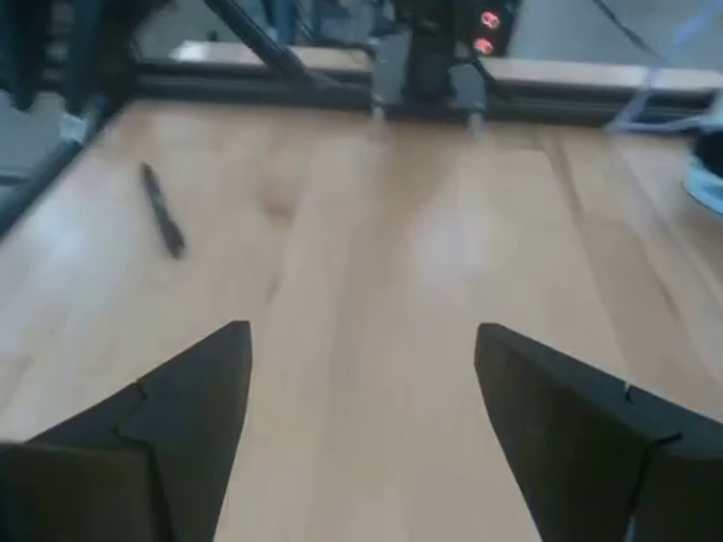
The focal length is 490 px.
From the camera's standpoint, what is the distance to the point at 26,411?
0.891 ft

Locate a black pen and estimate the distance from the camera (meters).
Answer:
(161,210), 0.406 meters

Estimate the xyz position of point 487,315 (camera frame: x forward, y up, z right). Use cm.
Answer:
(34.7, -3.1, 8.7)

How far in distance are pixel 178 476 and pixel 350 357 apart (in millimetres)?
253

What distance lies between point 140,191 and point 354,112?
0.260 m

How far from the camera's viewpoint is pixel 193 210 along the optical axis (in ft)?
1.371

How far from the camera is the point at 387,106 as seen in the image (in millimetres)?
545

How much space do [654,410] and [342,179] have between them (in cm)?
40.9

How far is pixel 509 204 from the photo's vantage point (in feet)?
1.464

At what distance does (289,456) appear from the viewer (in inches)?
10.39

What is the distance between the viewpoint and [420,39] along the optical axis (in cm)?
50.5

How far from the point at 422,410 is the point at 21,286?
30.1 centimetres

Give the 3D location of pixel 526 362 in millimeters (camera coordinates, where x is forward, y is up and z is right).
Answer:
(89, -16, 29)

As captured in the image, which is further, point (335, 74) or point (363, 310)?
point (335, 74)

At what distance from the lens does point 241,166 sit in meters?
0.471

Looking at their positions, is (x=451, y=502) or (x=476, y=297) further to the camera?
(x=476, y=297)

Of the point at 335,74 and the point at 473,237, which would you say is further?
the point at 335,74

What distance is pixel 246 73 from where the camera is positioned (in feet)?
1.901
